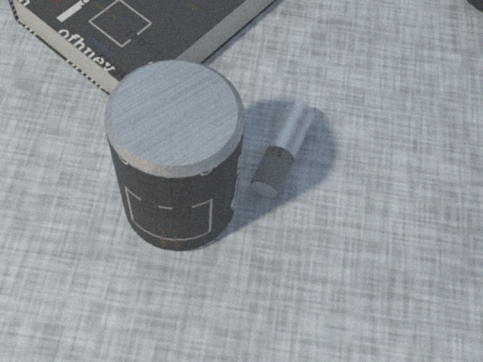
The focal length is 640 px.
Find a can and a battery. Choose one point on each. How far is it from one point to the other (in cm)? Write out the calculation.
Can: pixel (176, 151), depth ≈ 32.5 cm
Battery: pixel (282, 150), depth ≈ 43.3 cm
Gap in the image plane ≈ 6.1 cm
Depth gap = 43.3 - 32.5 = 10.8 cm
Distance = √(gap in the image plane² + depth gap²) = √(6.1² + 10.8²) = 12.4 cm
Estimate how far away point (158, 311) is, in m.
0.398
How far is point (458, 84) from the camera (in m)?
0.494
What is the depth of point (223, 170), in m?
0.340
